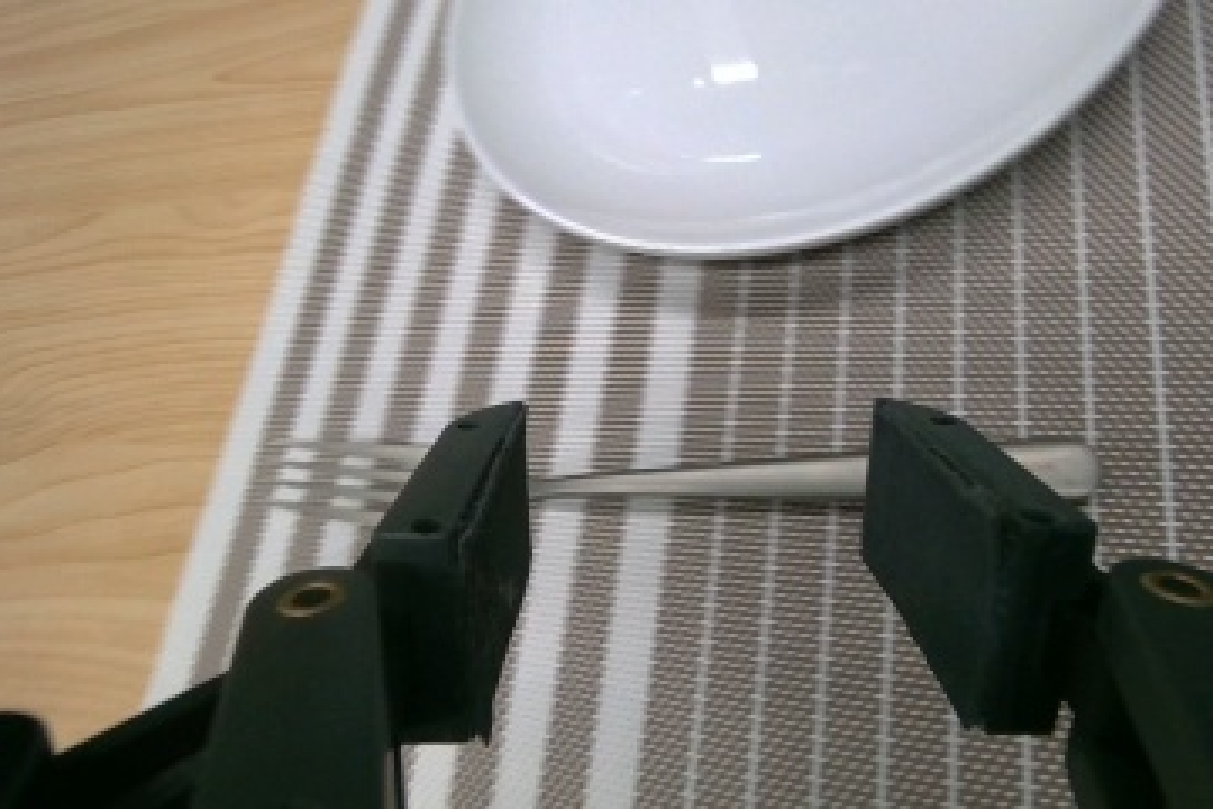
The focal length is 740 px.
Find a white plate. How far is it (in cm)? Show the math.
Pixel: (769, 102)
Endpoints: (463, 129), (1049, 129)
Size in the image = 1049 - 463 = 586 px
Actual size ~ 15.3 cm
Distance from the camera = focal length * actual size / size in the image = 740 * 15.3 / 586 = 19.3 cm
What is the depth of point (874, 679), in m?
0.150
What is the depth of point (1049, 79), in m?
0.168
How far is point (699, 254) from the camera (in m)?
0.175
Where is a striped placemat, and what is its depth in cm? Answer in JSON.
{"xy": [1207, 419], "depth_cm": 14.6}
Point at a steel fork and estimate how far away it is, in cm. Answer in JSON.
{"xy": [769, 473], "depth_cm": 16.9}
